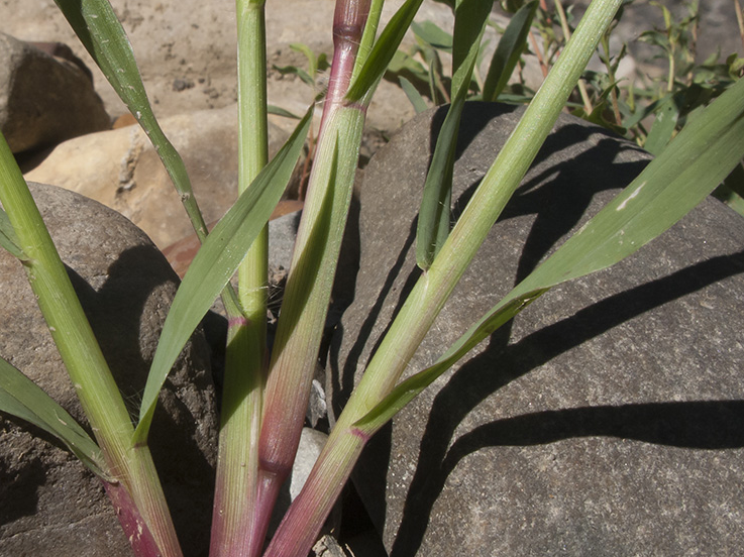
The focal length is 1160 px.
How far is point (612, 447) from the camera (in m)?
0.148
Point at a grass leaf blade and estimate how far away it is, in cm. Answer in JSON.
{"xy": [218, 264], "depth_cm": 13.4}
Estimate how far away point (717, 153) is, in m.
0.130
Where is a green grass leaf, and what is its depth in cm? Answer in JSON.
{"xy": [461, 73], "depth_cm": 15.2}
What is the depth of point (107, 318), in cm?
16.5
